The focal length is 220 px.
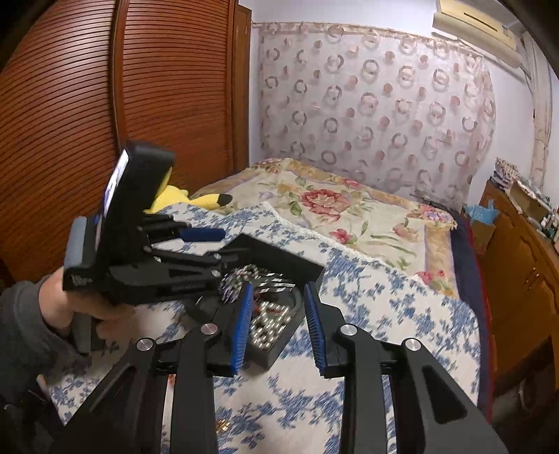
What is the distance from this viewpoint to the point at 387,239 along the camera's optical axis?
2.803 feet

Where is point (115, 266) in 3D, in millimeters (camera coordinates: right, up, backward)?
(-108, -20, -112)

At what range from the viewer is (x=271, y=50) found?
1.549 meters

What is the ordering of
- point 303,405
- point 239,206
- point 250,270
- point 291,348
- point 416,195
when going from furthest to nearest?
point 416,195
point 239,206
point 250,270
point 291,348
point 303,405

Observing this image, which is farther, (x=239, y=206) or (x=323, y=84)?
(x=323, y=84)

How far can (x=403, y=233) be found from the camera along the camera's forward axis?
88.8cm

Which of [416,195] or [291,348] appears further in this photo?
[416,195]

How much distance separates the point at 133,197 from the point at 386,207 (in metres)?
1.195

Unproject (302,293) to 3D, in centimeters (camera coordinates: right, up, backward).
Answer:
(3.2, -7.6, -27.5)

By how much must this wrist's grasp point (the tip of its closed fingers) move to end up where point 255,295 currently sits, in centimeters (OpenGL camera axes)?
(-3.0, -3.9, -13.4)

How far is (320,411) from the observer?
16.0 cm

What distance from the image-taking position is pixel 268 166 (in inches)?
52.21

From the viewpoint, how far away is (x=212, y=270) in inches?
6.31

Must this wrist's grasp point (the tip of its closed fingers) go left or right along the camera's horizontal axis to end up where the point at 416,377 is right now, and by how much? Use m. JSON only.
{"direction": "right", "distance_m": 0.045}

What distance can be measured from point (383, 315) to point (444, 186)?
75.29 inches

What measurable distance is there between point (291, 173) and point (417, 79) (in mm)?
1423

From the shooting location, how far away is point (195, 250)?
35.4cm

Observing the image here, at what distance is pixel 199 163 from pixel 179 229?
1029 millimetres

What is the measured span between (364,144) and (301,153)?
651mm

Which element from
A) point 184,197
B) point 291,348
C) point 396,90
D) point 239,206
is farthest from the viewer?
point 396,90

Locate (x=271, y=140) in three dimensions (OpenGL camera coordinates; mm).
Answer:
(-68, 1011, -2143)

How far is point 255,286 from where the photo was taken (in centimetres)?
27.4

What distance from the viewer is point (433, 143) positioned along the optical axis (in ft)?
4.501

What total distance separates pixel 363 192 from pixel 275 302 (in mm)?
1116

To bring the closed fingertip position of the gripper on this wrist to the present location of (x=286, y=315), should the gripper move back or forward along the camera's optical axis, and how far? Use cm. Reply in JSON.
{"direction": "forward", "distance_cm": 9.6}

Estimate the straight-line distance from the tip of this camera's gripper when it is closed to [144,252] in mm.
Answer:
104

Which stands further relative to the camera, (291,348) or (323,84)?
(323,84)
